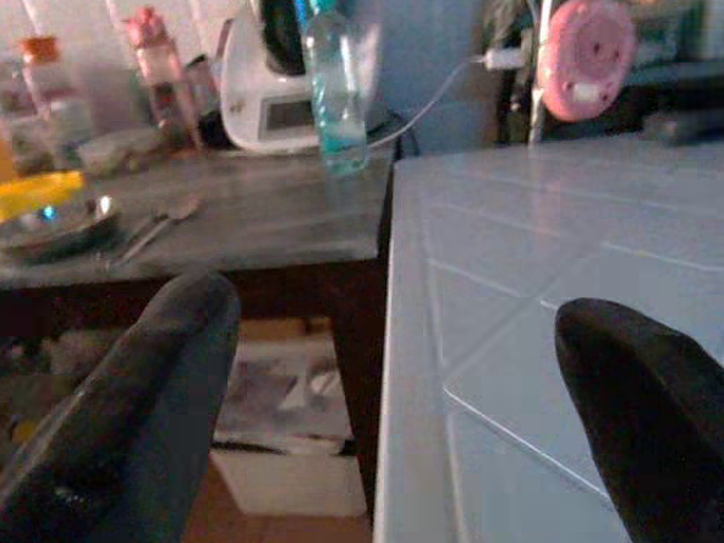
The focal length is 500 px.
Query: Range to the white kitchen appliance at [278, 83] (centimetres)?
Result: around 83.3 centimetres
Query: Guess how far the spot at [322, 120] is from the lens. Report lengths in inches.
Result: around 25.5 inches
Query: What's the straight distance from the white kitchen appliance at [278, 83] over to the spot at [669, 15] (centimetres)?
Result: around 57.8 centimetres
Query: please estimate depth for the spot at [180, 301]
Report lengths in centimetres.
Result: around 8.3 centimetres
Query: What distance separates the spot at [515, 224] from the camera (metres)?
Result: around 0.440 metres
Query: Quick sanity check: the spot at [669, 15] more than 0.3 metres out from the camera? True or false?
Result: true
